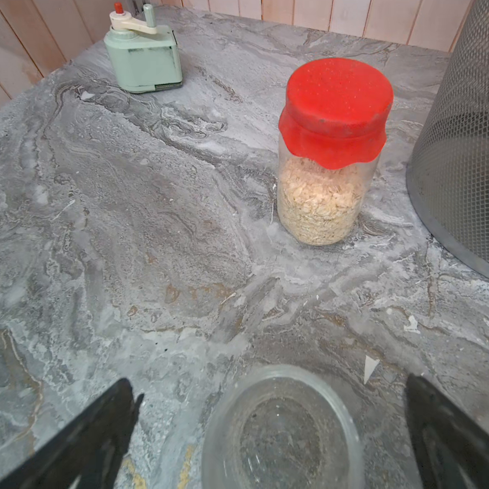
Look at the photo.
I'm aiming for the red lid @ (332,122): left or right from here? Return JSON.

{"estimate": "right"}

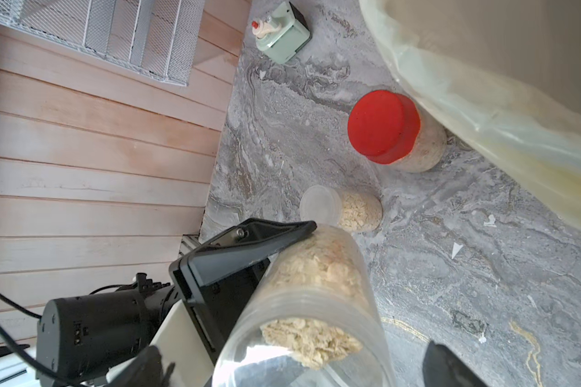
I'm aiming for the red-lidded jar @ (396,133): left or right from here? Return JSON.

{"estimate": "right"}

